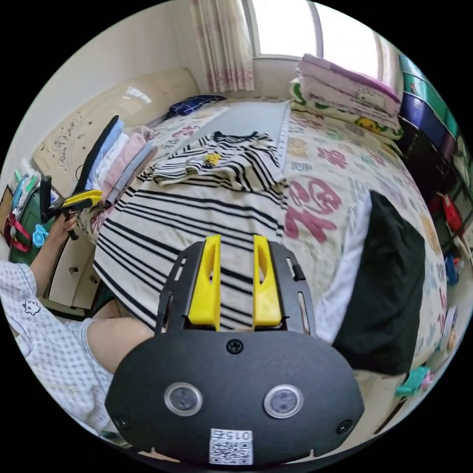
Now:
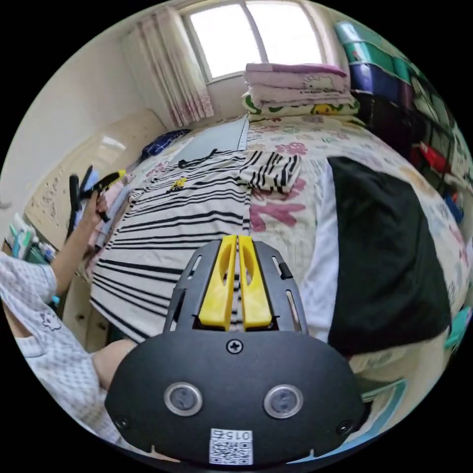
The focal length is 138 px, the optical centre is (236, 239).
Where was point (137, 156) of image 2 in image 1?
[163, 112]
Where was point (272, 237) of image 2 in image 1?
[302, 248]
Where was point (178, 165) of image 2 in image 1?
[213, 137]
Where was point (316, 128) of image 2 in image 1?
[357, 141]
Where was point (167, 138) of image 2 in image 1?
[198, 100]
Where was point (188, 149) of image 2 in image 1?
[222, 119]
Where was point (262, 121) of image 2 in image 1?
[305, 114]
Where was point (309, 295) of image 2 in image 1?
[323, 312]
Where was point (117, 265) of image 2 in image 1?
[130, 234]
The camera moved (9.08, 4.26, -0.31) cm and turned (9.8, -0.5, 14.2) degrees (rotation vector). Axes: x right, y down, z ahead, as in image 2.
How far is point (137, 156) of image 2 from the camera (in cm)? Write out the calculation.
Match in image 1: (163, 112)
Lens distortion: too large to triangulate
Estimated depth ~ 134.0 cm
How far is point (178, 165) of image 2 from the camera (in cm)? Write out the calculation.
Match in image 1: (213, 137)
Lens distortion: too large to triangulate
Estimated depth ~ 68.7 cm
